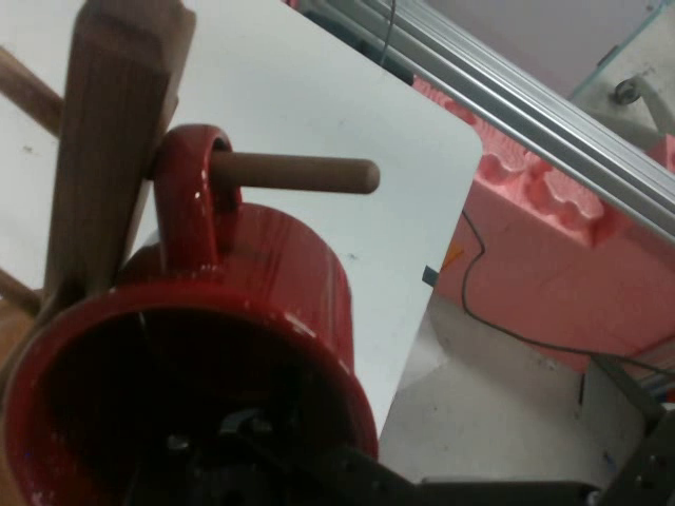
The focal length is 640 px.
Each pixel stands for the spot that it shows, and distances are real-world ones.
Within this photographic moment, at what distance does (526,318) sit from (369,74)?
770 millimetres

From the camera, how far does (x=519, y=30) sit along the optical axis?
970mm

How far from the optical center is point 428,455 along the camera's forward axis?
3.838 feet

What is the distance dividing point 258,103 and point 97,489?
16.66 inches

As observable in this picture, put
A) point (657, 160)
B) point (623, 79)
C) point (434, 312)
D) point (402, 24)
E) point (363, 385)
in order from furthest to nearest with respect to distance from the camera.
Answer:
point (623, 79) → point (434, 312) → point (657, 160) → point (402, 24) → point (363, 385)

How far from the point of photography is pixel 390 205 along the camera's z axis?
1.882ft

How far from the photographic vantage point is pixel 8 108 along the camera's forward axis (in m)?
0.471

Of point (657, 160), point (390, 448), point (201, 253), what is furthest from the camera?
point (390, 448)

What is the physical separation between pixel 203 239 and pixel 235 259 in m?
0.012

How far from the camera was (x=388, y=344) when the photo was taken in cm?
50.1

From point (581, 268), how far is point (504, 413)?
35.1cm

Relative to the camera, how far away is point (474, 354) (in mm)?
1309

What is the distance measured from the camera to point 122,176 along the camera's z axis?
16.9 cm

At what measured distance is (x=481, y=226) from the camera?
1101mm

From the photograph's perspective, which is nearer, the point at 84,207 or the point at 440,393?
the point at 84,207

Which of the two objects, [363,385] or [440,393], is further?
[440,393]

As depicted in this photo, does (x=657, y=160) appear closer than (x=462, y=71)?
No

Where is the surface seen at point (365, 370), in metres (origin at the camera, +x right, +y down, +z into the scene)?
(0.021, 0.090, 0.482)

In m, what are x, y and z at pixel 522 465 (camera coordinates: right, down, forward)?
(0.354, 0.411, 1.237)

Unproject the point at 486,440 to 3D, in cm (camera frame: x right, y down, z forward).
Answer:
(28.5, 36.1, 123.1)

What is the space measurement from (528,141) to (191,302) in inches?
31.29

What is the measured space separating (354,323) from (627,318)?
2.767 ft

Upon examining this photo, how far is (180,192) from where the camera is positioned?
16.3 cm
